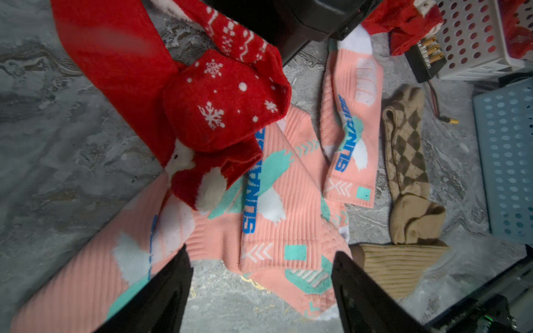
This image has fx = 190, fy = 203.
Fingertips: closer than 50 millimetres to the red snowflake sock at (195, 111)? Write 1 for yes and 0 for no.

0

